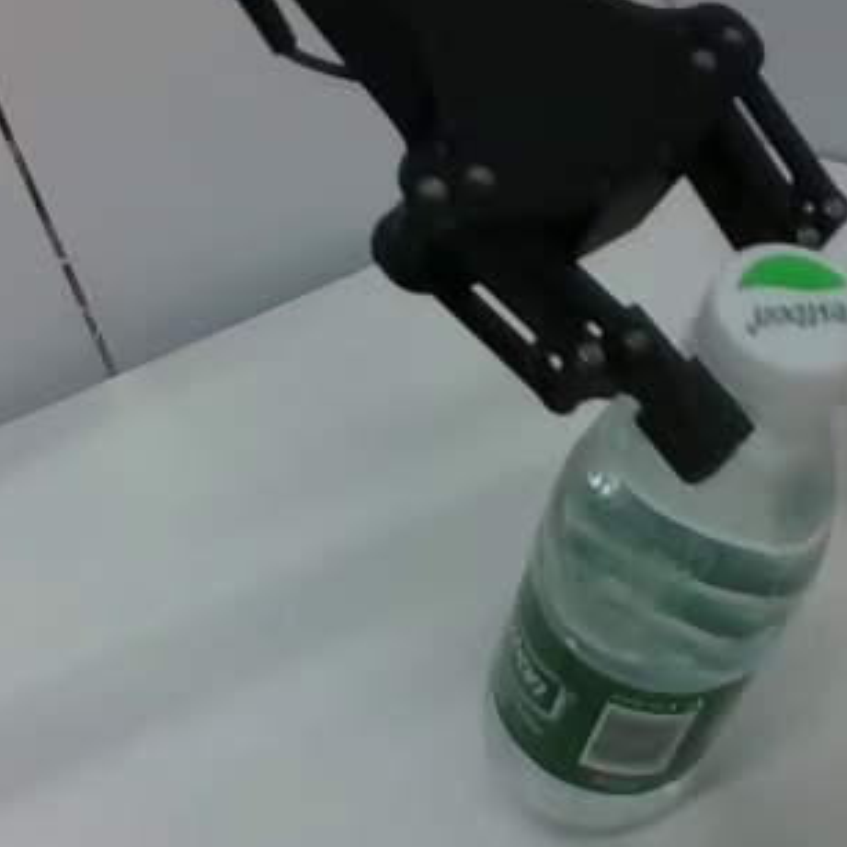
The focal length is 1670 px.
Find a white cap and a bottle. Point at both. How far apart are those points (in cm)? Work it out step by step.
White cap: pixel (784, 332), depth ≈ 32.8 cm
Bottle: pixel (663, 586), depth ≈ 36.1 cm
Gap in the image plane ≈ 5.4 cm
Depth gap = 36.1 − 32.8 = 3.3 cm
Straight-line distance = √(gap in the image plane² + depth gap²) = √(5.4² + 3.3²) = 6.3 cm
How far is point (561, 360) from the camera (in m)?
0.33
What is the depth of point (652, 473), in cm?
34.7
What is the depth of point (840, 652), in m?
0.48
